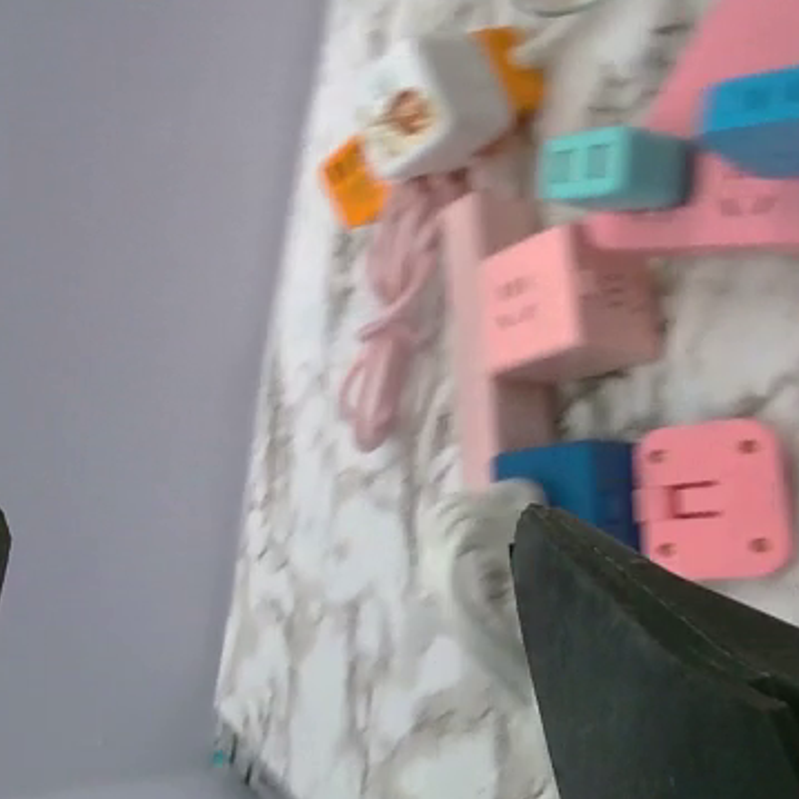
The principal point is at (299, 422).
Please state where the pink plastic cube socket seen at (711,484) is relative to the camera as three numbers (x, y, z) in centimetres, using axes x right, y down, z forward.
(17.1, 2.6, 36.0)

Output the position of the white plug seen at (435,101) minus the position of the fingertips, along camera axes x right, y down, z forward, in centimetres.
(7.3, -17.8, 28.2)

